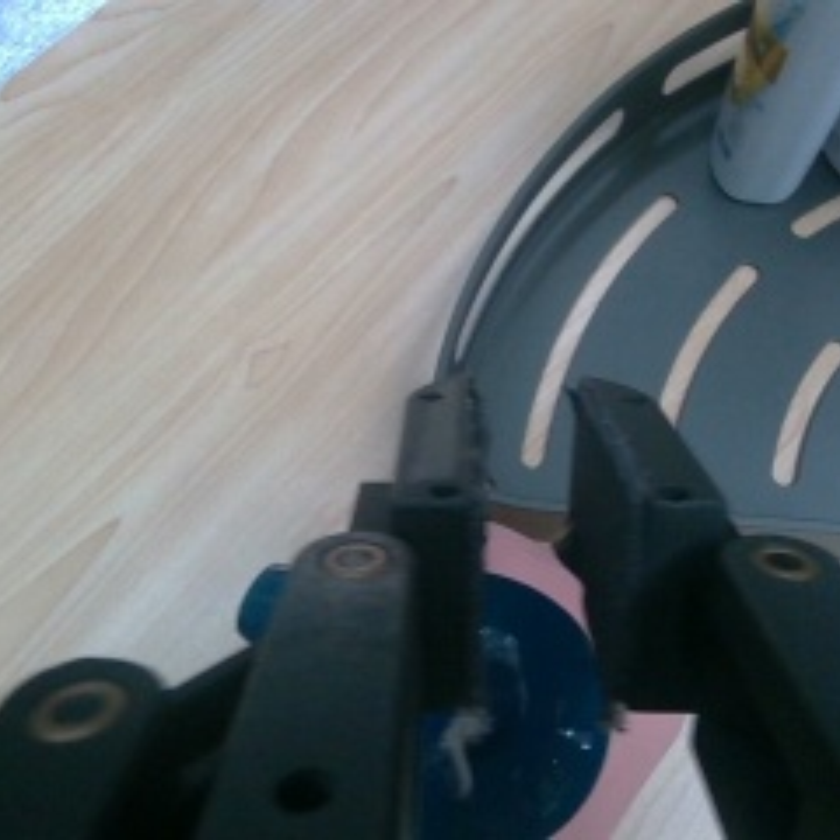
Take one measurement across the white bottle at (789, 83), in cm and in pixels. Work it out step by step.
True size ~ 3.5 cm
Edge pixels: (739, 56), (837, 110)
Size in pixels = sqrt((837 - 739)**2 + (110 - 56)**2) = 112 px
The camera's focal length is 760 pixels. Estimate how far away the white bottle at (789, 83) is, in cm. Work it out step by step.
Distance from the camera = focal length * true size / size in pixels = 760 * 3.5 / 112 = 23.8 cm
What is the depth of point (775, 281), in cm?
26.9
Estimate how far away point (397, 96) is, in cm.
31.3
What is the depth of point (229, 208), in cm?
30.0
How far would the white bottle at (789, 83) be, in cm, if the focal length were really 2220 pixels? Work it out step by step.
Distance from the camera = focal length * true size / size in pixels = 2220 * 3.5 / 112 = 69.4 cm
